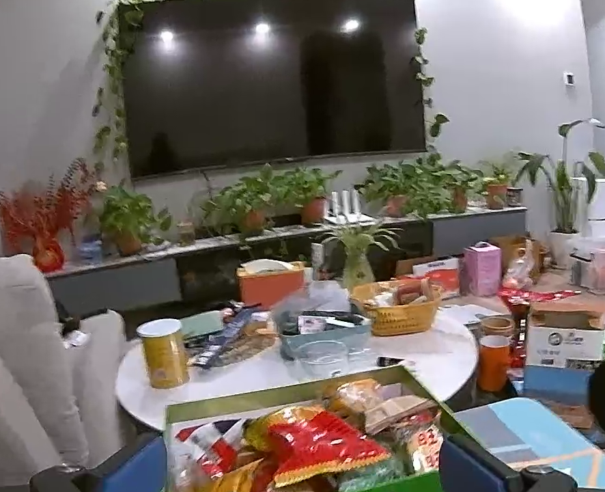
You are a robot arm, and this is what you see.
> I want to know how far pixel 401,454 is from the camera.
The range from the camera to pixel 401,454 is 42 cm.
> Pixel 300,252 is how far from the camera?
Pixel 300,252 is at a depth of 256 cm.
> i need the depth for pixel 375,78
The camera is separated from pixel 375,78 by 270 cm.
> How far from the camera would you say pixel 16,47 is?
Along the camera's viewing axis, pixel 16,47 is 221 cm out.
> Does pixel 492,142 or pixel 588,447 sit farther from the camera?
Of pixel 492,142 and pixel 588,447, the more remote from the camera is pixel 492,142.
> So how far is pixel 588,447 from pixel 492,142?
distance from pixel 588,447 to pixel 492,142 is roughly 278 cm
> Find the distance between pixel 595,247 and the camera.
The camera is separated from pixel 595,247 by 259 cm.
